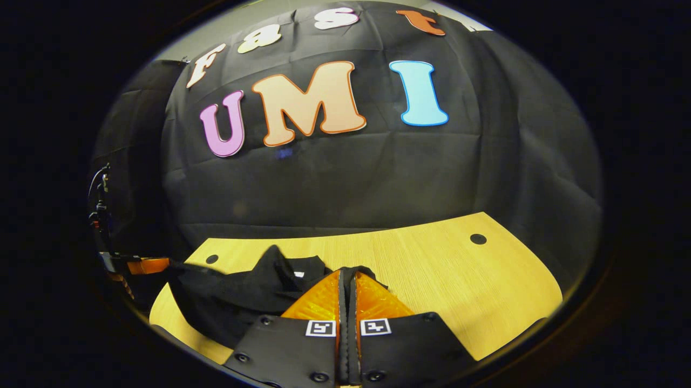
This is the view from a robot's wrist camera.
distance from camera to the wooden table located at 459,280	12.0 inches
camera range to the spot at pixel 487,258	13.2 inches
the spot at pixel 392,231 depth from viewpoint	21.7 inches
distance camera to the spot at pixel 493,230	17.0 inches
the spot at pixel 265,158 depth	23.5 inches
camera depth of the spot at pixel 202,136	21.4 inches
